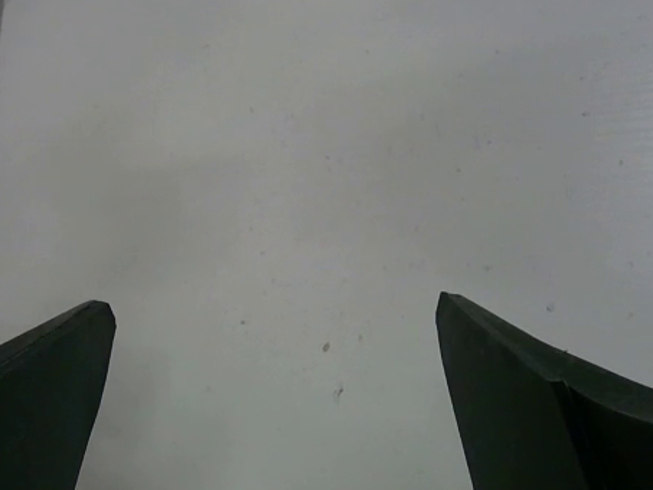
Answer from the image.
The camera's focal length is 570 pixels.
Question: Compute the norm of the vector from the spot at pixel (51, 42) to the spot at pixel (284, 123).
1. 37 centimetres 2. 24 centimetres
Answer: 1. 37 centimetres

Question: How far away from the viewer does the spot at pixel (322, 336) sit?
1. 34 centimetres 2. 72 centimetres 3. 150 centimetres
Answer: 1. 34 centimetres

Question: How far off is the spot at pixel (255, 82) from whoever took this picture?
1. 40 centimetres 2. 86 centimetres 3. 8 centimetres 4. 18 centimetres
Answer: 1. 40 centimetres

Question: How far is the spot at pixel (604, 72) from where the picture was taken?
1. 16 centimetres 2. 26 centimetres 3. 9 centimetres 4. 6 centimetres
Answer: 2. 26 centimetres

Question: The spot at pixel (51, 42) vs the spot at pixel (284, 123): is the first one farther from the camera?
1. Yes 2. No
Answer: 1. Yes

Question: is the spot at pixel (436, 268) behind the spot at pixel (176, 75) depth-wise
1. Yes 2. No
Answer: 2. No

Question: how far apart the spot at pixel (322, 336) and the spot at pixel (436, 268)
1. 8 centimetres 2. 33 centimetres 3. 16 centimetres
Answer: 1. 8 centimetres

